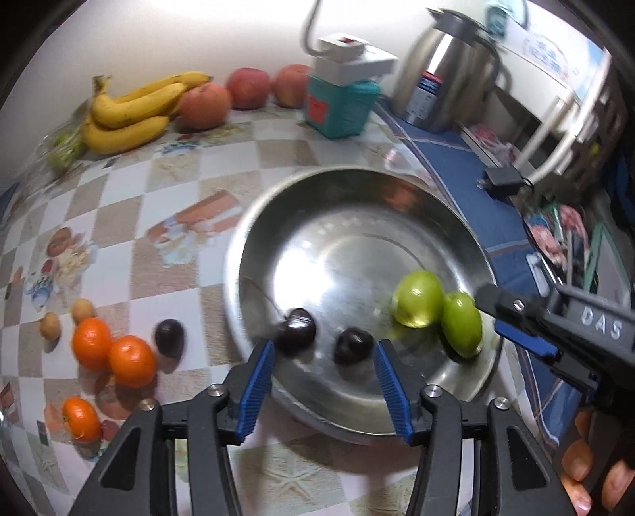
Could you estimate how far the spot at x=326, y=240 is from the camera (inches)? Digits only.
8.3
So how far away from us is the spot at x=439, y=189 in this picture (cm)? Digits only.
28.6
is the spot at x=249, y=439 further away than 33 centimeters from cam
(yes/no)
No.
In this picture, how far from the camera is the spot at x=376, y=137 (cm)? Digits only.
31.4
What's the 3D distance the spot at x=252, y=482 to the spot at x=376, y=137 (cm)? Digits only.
42.2
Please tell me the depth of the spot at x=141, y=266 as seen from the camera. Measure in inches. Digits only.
6.6
